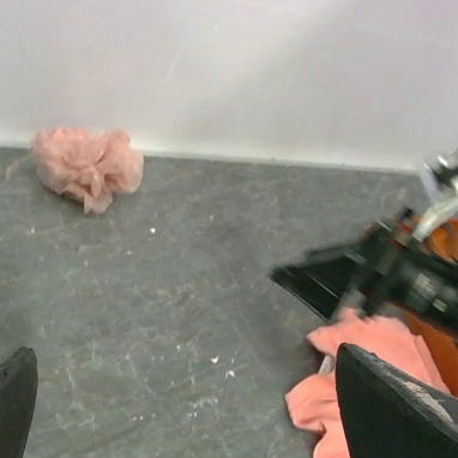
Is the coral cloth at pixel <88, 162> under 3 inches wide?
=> no
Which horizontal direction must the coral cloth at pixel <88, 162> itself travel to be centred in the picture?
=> right
